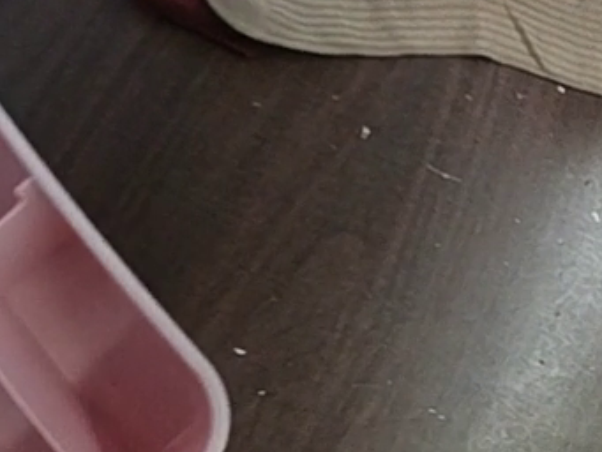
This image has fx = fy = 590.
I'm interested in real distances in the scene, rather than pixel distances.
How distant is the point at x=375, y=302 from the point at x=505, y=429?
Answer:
Around 9.1 cm
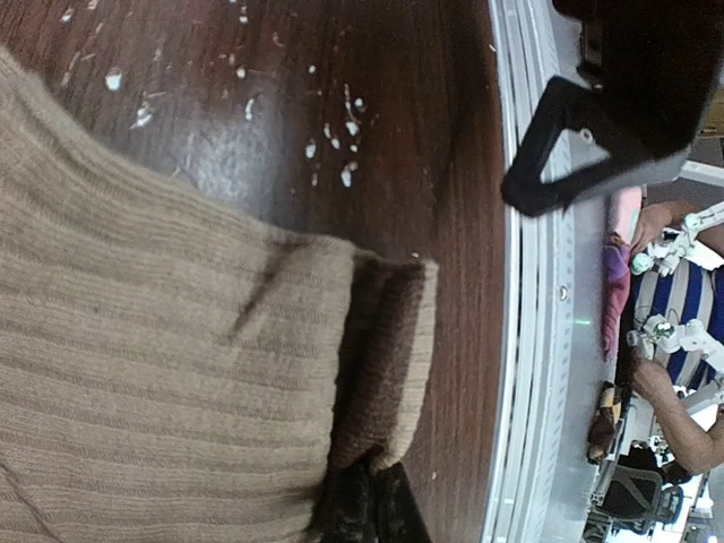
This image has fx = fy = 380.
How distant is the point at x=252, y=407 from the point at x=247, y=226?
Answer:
Around 3.7 cm
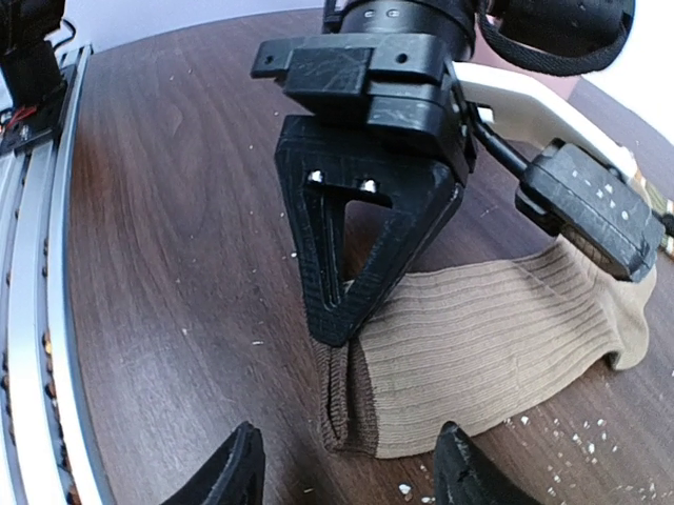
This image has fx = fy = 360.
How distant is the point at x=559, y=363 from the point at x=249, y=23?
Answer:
Around 53.4 cm
